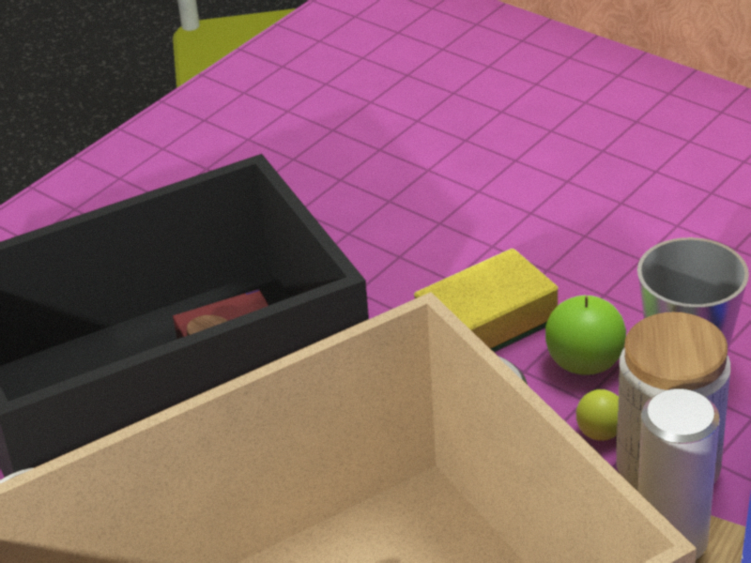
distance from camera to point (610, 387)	4.7 ft.
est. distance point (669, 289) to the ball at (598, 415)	0.5 ft.
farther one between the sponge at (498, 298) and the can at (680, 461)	The sponge.
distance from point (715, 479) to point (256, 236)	1.5 ft.
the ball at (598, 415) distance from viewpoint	4.5 ft.
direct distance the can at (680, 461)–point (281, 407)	0.9 ft.
